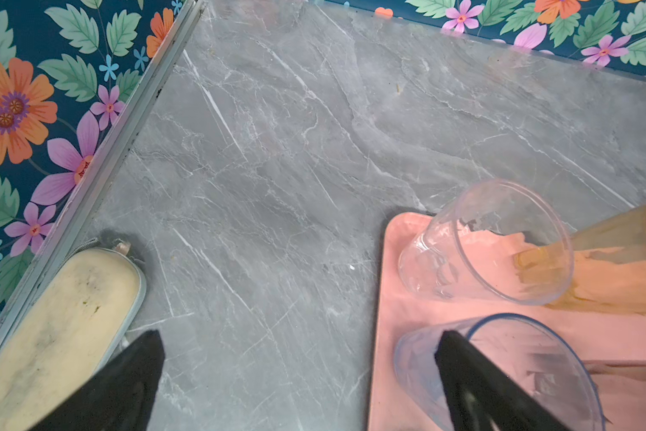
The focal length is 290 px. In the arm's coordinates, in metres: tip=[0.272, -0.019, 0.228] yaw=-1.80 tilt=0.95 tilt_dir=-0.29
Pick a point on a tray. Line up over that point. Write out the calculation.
Tray: at (620, 338)
Going straight down, the gripper lands at: (288, 342)
Gap right in the picture ≈ 0.362 m
Gap up in the picture ≈ 0.003 m
Picture right, in the arm's axes = (cos(yaw), sin(yaw)) = (cos(-1.80), sin(-1.80)) = (-0.227, -0.974)
Picture up, in the arm's axes = (-sin(yaw), cos(yaw)) = (0.974, -0.227)
Move = gap right · picture right + gap up · picture up = 0.362 · (-0.227, -0.974) + 0.003 · (0.974, -0.227) = (-0.079, -0.353) m
Goal = tip + move = (0.272, -0.019) + (-0.079, -0.353) = (0.193, -0.372) m
Distance to move = √((-0.079)² + (-0.353)²) = 0.362 m
Lined up to begin with (within 0.02 m)? 0.362 ≥ 0.02, so no
